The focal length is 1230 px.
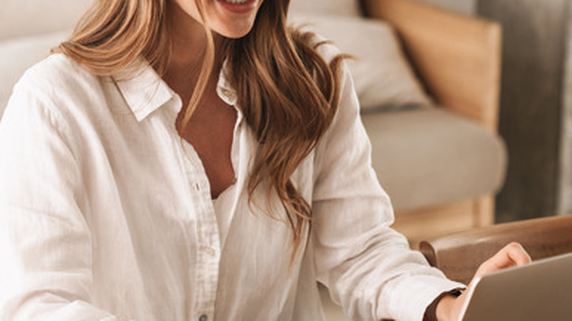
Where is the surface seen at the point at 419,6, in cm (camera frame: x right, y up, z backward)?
(41, 47, -372)

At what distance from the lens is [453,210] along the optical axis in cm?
354

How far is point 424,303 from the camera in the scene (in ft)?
4.43

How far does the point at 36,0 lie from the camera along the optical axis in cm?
344

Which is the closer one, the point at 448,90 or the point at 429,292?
the point at 429,292

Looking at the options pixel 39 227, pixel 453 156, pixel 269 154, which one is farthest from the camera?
pixel 453 156

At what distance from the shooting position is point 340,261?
1574 mm

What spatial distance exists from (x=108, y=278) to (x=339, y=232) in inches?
12.4

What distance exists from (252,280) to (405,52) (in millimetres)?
2371

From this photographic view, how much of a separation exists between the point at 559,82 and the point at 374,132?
76 centimetres

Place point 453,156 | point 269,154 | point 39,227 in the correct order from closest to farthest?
point 39,227 < point 269,154 < point 453,156

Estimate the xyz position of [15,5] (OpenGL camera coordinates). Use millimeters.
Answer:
(-744, 428, -3411)

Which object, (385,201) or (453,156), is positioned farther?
(453,156)

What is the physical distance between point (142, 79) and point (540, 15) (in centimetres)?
259

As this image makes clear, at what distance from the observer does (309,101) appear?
1582 mm

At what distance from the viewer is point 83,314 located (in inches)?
49.3

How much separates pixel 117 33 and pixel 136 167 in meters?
0.17

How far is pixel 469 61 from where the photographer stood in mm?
3530

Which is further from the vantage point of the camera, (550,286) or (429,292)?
(429,292)

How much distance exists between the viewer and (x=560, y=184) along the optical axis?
3.86 meters

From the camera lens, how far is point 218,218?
5.00 ft

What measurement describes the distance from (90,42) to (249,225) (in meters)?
0.30

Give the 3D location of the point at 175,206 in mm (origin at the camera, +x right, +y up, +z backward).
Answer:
(-133, -55, -1487)
